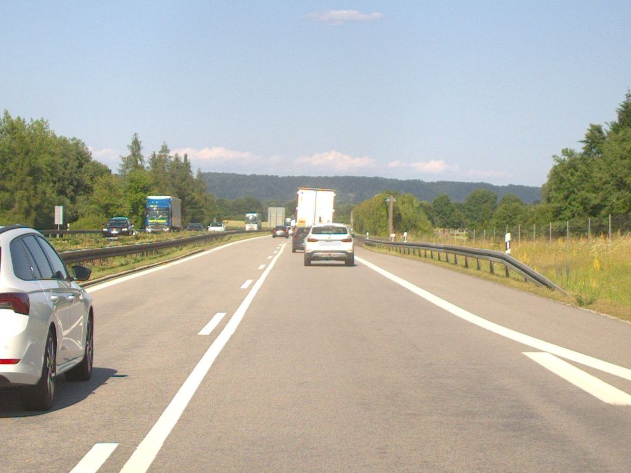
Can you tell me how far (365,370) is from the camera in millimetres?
18387

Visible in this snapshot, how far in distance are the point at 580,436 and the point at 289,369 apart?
19.0ft

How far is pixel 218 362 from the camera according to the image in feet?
62.9

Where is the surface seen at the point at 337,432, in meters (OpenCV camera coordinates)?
(0.16, 1.41, 13.04)

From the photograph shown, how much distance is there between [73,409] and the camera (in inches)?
569

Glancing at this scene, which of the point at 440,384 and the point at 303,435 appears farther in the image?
the point at 440,384

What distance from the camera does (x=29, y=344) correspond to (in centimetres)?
1241

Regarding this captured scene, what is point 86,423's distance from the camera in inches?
529

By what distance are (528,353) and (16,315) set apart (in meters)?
9.94

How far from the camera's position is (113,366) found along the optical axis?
60.9ft

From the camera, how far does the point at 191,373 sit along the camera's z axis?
17.8 meters

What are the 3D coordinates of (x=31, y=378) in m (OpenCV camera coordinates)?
(-1.98, 0.99, 12.56)

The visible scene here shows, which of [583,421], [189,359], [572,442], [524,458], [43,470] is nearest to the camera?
[43,470]

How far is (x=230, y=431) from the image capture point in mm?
13046

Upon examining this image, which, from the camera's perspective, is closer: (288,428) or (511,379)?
(288,428)

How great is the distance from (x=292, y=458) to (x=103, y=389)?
4939 millimetres

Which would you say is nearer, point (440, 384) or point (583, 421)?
point (583, 421)

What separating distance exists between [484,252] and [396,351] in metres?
37.6

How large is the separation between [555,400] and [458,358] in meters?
4.56

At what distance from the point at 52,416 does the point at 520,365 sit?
6507 millimetres

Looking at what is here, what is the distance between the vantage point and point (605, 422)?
13842 millimetres

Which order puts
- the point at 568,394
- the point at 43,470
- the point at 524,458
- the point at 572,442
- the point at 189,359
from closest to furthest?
the point at 43,470, the point at 524,458, the point at 572,442, the point at 568,394, the point at 189,359

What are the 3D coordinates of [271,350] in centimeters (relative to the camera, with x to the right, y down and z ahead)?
(-52, 133, 2118)
